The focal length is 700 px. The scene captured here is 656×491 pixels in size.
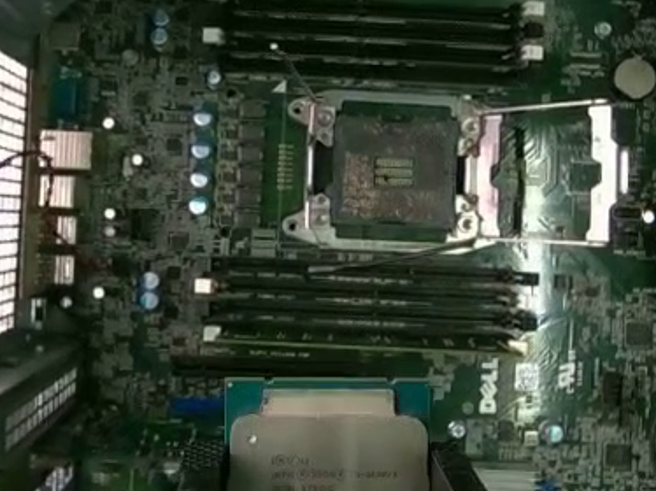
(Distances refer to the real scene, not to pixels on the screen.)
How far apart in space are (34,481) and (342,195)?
0.579 feet

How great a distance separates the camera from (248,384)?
0.153m

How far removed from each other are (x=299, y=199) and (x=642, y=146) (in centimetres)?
16.9

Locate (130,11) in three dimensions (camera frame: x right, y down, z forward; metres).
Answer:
(-0.095, -0.112, 0.322)

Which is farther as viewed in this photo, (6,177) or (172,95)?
(172,95)

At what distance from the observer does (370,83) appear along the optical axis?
33.1 cm

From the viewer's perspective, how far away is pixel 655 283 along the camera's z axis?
0.346 meters

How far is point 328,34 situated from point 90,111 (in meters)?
0.120

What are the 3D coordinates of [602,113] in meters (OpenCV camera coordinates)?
(0.113, -0.055, 0.290)

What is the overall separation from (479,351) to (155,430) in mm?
157

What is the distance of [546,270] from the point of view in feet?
1.120

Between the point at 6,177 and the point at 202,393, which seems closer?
the point at 6,177

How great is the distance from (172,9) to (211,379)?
0.177m

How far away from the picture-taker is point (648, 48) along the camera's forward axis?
0.341m

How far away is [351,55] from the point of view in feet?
1.079

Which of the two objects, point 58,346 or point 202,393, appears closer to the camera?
point 58,346

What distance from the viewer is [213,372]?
0.325 metres

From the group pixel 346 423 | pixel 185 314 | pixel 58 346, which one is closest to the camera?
pixel 346 423

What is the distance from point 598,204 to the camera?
0.959 feet

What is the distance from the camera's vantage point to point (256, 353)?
332 millimetres

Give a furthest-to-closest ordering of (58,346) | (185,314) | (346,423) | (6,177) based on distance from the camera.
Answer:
(185,314), (58,346), (6,177), (346,423)

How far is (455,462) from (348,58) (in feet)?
0.744

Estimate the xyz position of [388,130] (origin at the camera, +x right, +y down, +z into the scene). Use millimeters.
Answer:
(29, -55, 331)
